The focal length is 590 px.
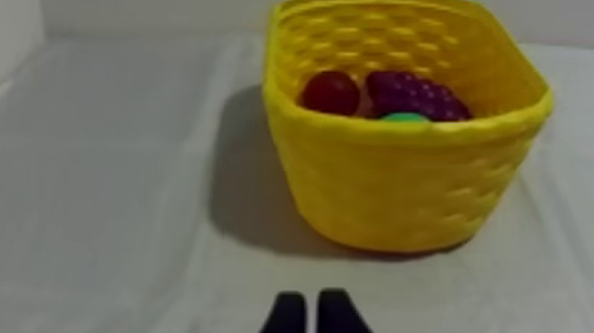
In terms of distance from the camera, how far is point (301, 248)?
39.9 centimetres

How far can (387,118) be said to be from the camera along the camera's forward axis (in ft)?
1.50

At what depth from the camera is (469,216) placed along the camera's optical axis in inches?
14.63

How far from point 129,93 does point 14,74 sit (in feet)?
0.60

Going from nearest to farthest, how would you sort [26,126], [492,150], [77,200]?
[492,150] → [77,200] → [26,126]

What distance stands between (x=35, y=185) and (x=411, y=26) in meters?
0.36

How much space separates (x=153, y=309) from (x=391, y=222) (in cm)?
16.0

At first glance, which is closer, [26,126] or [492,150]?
[492,150]

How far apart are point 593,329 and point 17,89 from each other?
0.62 m

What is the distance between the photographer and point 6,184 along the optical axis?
1.568ft

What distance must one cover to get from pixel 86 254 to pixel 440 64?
13.27 inches

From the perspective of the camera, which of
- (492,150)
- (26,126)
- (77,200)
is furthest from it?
(26,126)

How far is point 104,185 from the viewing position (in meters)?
0.47

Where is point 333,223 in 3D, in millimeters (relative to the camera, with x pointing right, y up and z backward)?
(24, -37, -382)

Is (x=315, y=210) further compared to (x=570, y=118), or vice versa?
(x=570, y=118)

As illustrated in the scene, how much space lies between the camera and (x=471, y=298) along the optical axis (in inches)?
13.93

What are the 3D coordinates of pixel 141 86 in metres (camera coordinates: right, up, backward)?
(-0.163, 0.084, -0.602)

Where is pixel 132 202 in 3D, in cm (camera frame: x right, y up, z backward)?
(-12.8, -2.8, -44.8)

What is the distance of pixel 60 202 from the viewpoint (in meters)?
0.45

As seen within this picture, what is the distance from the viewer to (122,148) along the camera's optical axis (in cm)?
51.1

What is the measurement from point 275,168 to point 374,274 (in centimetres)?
13.4

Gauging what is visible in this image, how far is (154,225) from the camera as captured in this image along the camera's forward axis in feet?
1.40
